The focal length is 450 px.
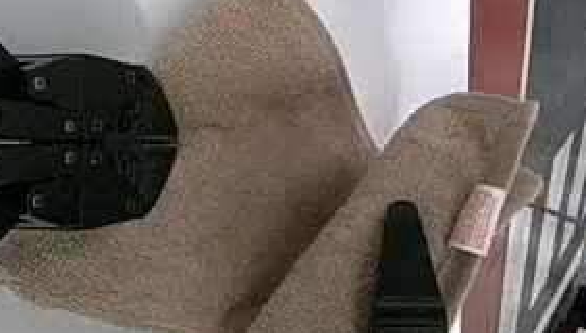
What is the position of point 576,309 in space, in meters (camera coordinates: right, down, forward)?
(4.833, 2.431, 7.409)

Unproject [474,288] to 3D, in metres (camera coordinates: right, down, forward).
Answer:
(1.354, 0.903, 3.296)

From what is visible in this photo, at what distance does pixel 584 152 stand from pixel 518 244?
6.253 feet

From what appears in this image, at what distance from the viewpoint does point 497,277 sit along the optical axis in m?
3.687

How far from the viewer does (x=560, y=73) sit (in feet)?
11.296

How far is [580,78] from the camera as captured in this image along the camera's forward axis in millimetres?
3953

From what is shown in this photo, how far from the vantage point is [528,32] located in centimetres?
268.1

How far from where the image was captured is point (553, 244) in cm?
484.5

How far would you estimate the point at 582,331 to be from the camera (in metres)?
6.540

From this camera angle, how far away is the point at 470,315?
3.438 m

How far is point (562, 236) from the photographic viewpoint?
4.998 meters
